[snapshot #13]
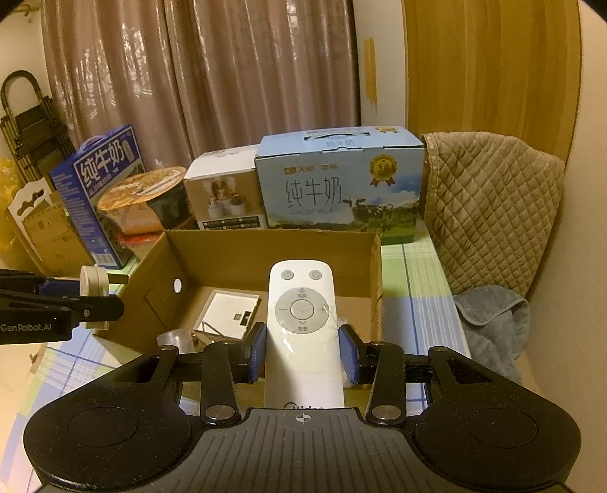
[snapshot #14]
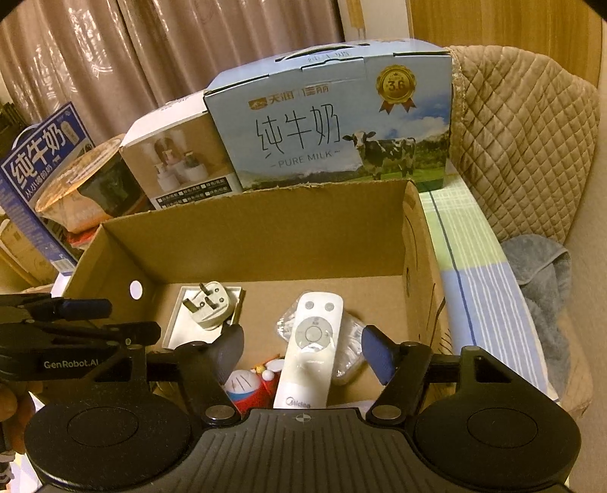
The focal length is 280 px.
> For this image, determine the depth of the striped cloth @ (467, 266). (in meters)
Roughly 0.282m.
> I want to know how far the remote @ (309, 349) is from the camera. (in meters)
Roughly 0.221m.
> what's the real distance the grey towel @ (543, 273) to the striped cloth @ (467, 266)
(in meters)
Roughly 0.368m.
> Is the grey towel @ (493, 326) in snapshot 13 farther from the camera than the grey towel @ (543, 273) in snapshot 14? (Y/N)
Y.
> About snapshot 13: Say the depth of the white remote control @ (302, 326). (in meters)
Roughly 0.140m.
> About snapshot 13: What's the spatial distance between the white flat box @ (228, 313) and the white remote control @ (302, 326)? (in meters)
Roughly 0.327m.
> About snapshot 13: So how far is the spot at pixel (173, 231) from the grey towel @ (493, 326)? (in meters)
Roughly 0.733m.
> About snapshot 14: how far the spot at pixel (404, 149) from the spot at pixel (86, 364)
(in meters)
Roughly 0.366m.
